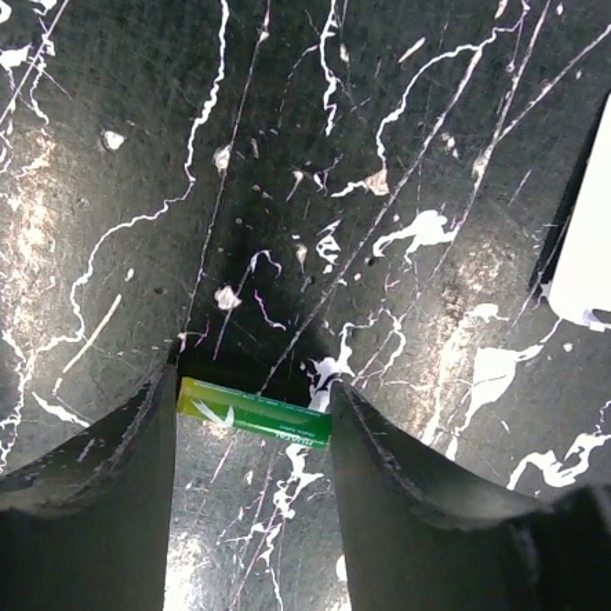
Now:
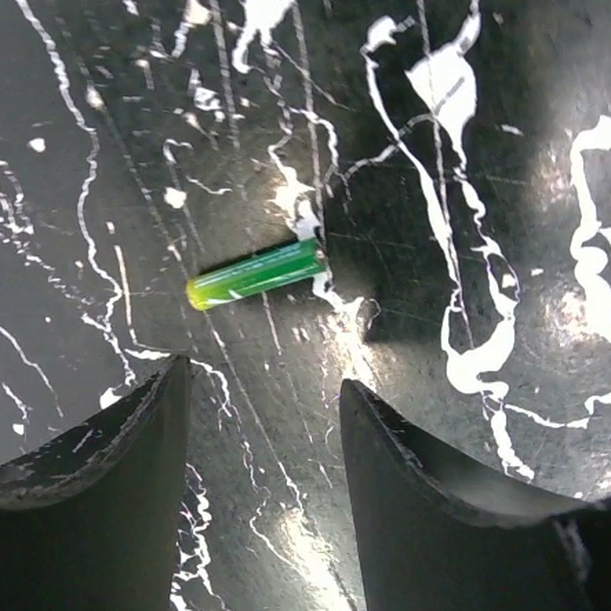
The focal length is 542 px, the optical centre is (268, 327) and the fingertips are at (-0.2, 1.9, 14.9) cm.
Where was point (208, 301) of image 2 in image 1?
[200, 405]
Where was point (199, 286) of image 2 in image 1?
[200, 385]
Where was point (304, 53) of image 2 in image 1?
[428, 280]
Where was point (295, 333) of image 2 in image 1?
[241, 471]
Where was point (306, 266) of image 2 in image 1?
[312, 438]
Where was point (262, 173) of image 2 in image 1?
[324, 335]
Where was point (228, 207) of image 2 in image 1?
[269, 340]
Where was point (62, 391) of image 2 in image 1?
out of view
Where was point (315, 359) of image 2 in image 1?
[239, 500]
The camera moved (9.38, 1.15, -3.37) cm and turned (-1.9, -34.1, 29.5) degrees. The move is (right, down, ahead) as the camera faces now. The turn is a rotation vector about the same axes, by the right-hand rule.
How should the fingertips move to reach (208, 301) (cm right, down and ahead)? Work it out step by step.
Same point in image 1: (200, 405)
Lens distortion: small
Corrected for the turn = (200, 405) rotated by (1.9, 34.1, -29.5) degrees = (579, 332)
Disparity in x = 579 - 208 = 371 px
Pixels from centre = 579 - 268 = 311 px
Depth = (focal length * move right - pixels from centre * move ahead) / disparity = (542 * 9.38 - 311 * (-3.37)) / 371 = (5083.96 - (-1048.07)) / 371 = 6132.03 / 371 = 16.5 cm
Right of the camera = (x - centre x) * depth / focal length = (208 - 268) * 16.5 / 542 = -1.8 cm
Down from the camera = (y - centre y) * depth / focal length = (301 - 327) * 16.5 / 542 = -0.8 cm
From the fingertips = (right, down, depth) - fingertips = (-1.8, -0.8, 16.5) - (-0.2, 1.9, 14.9) = (-1.6, -2.7, 1.6) cm
Would the fingertips close on that exact spot? no
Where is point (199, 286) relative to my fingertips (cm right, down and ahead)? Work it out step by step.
Same point in image 1: (200, 385)
Lens distortion: small
Corrected for the turn = (200, 385) rotated by (1.9, 34.1, -29.5) degrees = (567, 312)
Disparity in x = 567 - 199 = 368 px
Pixels from centre = 567 - 268 = 299 px
Depth = (focal length * move right - pixels from centre * move ahead) / disparity = (542 * 9.38 - 299 * (-3.37)) / 368 = (5083.96 - (-1007.63)) / 368 = 6091.59 / 368 = 16.6 cm
Right of the camera = (x - centre x) * depth / focal length = (199 - 268) * 16.6 / 542 = -2.1 cm
Down from the camera = (y - centre y) * depth / focal length = (286 - 327) * 16.6 / 542 = -1.3 cm
From the fingertips = (right, down, depth) - fingertips = (-2.1, -1.3, 16.6) - (-0.2, 1.9, 14.9) = (-1.9, -3.2, 1.7) cm
Would the fingertips close on that exact spot? no
